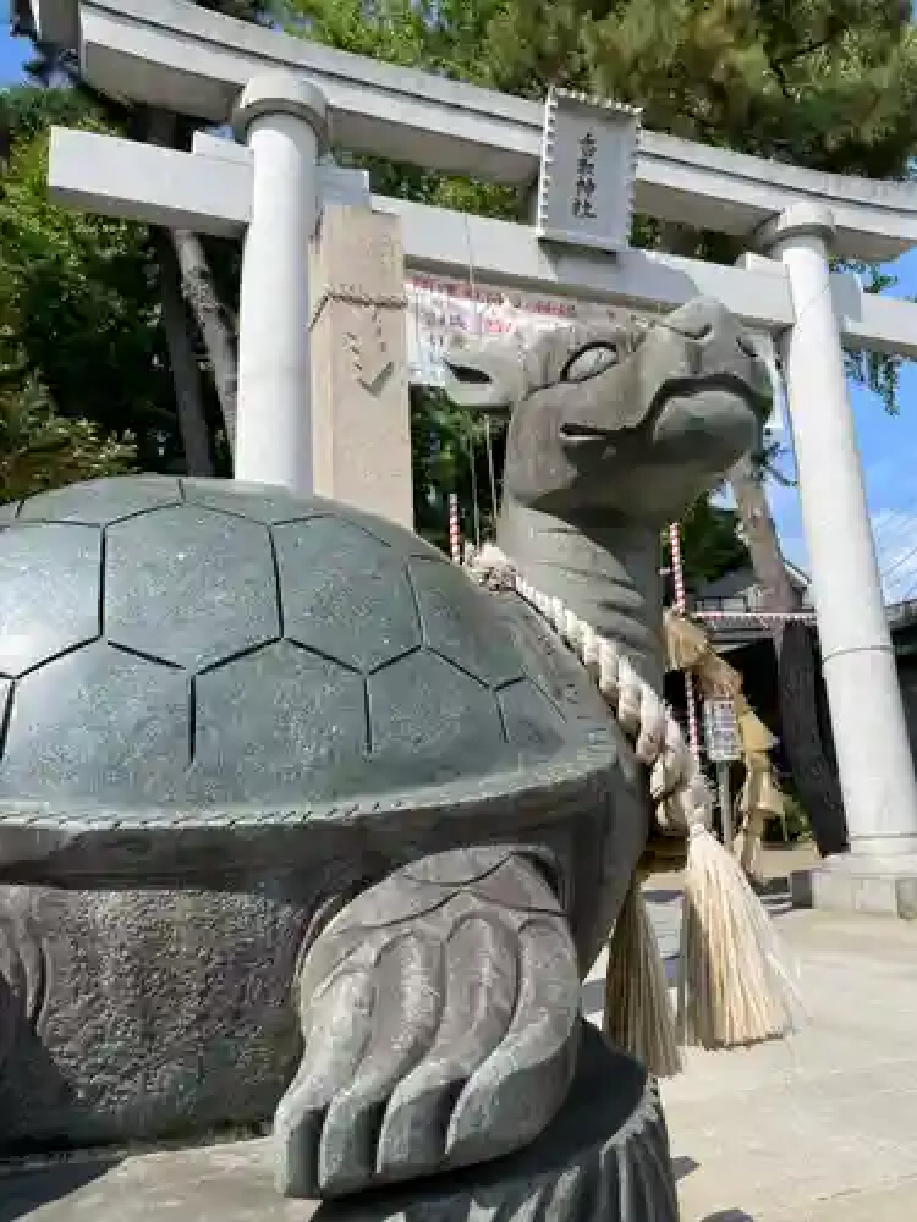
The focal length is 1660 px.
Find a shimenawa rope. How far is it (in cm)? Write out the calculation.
Location: (712, 878)
Opposite edges: (492, 546), (732, 1044)
Span in the image = √((732 - 492)² + (1044 - 546)²) = 553 px
Actual span ≈ 85.4 cm
Distance = focal length × actual span / span in the image = 1660 × 85.4 / 553 = 256.4 cm
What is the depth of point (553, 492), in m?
2.729
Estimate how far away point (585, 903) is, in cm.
246.4
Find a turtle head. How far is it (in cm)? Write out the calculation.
Location: (619, 411)
Opposite edges: (458, 404), (769, 402)
Span in the image = √((769 - 458)² + (404 - 402)²) = 311 px
Actual span ≈ 50.0 cm
Distance = focal length × actual span / span in the image = 1660 × 50.0 / 311 = 266.9 cm
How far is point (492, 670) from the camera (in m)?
2.431
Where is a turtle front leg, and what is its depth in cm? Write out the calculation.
Location: (431, 1025)
Opposite edges: (319, 1196), (536, 856)
Span in the image = √((536 - 319)² + (1196 - 856)²) = 403 px
Actual span ≈ 53.3 cm
Distance = focal length × actual span / span in the image = 1660 × 53.3 / 403 = 219.5 cm
